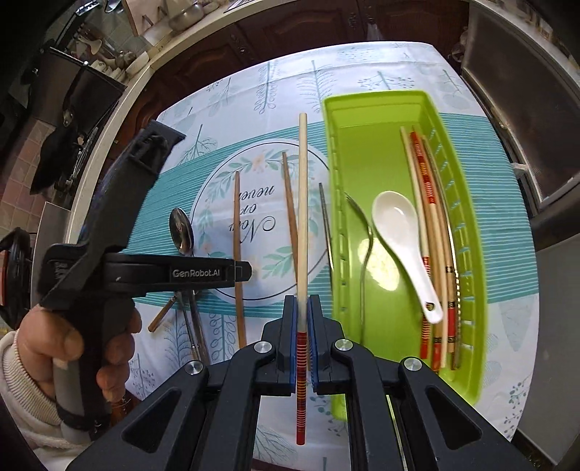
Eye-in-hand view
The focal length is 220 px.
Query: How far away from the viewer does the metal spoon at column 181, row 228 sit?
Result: That's 25.2 cm.
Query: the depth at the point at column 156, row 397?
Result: 4.7 cm.
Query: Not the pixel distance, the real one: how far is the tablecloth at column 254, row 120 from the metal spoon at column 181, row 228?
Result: Roughly 19.0 cm in a straight line.
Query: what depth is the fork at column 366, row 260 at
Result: Around 19.2 cm.
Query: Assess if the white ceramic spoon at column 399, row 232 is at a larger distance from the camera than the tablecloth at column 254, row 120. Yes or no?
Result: No
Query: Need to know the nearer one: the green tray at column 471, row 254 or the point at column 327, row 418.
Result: The green tray at column 471, row 254 is closer to the camera.
